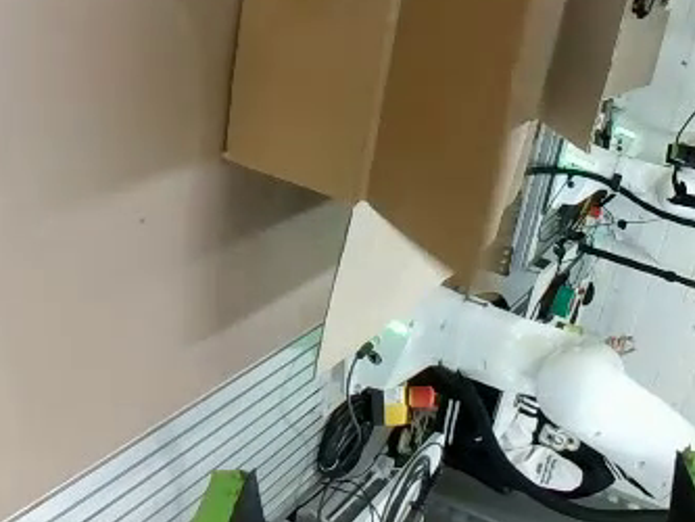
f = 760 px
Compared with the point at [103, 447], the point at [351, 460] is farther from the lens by 77 centimetres.
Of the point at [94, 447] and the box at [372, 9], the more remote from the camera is the point at [94, 447].
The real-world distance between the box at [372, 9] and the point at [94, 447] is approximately 31 centimetres.
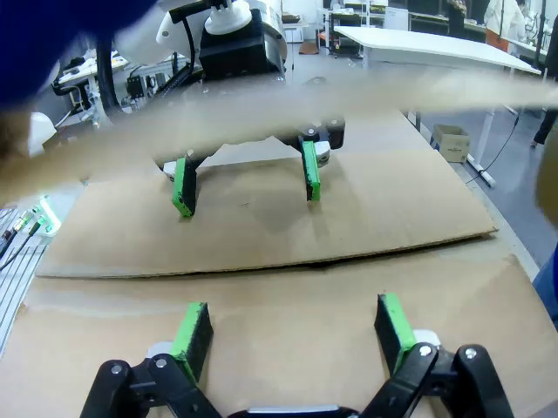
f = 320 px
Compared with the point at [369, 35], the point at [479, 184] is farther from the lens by 47 centimetres.
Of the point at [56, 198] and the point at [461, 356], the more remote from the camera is the point at [56, 198].
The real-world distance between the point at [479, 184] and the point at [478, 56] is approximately 92 centimetres.
